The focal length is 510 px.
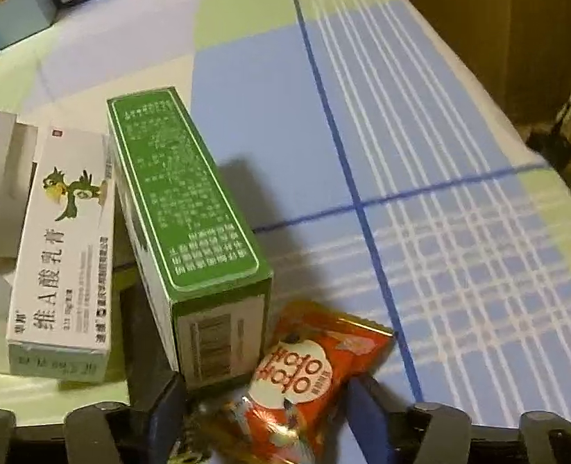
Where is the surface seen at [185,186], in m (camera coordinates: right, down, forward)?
(-0.032, -0.015, 0.166)

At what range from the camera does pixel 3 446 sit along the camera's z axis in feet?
0.24

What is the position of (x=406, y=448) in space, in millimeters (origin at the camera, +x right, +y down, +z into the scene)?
(24, 42, 93)

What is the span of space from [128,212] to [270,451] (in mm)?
101

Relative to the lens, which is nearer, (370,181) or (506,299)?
(506,299)

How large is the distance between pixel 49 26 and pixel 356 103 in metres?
0.35

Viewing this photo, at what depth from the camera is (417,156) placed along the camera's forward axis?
23.3cm

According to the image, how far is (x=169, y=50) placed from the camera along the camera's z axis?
1.148 feet

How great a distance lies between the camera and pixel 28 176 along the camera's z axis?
8.72 inches

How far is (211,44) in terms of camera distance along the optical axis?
34.0 centimetres

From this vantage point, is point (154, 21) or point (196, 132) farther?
point (154, 21)

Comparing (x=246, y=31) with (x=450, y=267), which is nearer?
(x=450, y=267)

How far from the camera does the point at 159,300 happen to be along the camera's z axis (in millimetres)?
143

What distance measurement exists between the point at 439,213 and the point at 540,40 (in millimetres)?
652

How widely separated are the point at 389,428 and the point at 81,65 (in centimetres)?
36.9

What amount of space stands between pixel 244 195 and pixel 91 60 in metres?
0.22

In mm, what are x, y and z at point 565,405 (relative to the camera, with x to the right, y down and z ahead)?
(94, 56, 147)

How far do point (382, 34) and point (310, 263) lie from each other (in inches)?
6.89

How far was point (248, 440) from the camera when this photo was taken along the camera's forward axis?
14.3cm

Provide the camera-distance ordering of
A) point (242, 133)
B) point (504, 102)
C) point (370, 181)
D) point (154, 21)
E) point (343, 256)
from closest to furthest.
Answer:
1. point (343, 256)
2. point (370, 181)
3. point (242, 133)
4. point (154, 21)
5. point (504, 102)

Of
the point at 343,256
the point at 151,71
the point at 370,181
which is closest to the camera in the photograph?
the point at 343,256

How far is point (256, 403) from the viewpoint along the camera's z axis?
0.14 meters

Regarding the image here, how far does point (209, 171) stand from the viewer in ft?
0.56
